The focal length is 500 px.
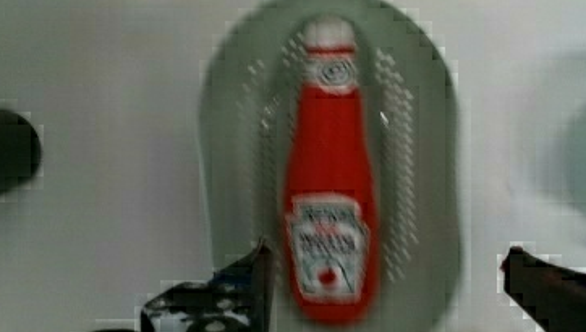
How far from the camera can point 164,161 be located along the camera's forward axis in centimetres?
38.2

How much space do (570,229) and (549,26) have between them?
15.3 cm

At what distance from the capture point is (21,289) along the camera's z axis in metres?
0.368

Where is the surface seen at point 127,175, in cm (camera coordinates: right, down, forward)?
(-12.6, 0.7, 38.0)

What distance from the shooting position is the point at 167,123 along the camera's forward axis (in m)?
0.385

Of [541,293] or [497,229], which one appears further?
[497,229]

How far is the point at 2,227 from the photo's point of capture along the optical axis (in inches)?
14.66

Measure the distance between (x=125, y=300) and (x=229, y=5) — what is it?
23.7 cm

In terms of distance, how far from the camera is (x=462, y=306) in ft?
1.224

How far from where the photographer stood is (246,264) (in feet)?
0.464

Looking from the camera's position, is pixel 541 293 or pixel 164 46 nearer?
pixel 541 293

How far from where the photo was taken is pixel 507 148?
1.233 ft

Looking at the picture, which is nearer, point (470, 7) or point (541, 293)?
point (541, 293)

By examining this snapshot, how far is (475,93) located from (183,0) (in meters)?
0.234

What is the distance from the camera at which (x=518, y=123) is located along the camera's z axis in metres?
0.376

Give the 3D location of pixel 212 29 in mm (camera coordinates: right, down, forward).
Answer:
(-62, -106, 389)

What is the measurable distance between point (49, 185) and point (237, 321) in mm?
323

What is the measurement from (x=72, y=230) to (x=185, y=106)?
126 mm

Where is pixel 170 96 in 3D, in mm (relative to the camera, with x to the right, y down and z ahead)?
(-94, -54, 386)

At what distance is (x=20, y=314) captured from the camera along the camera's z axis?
1.198 feet

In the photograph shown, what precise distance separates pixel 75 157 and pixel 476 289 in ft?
1.045
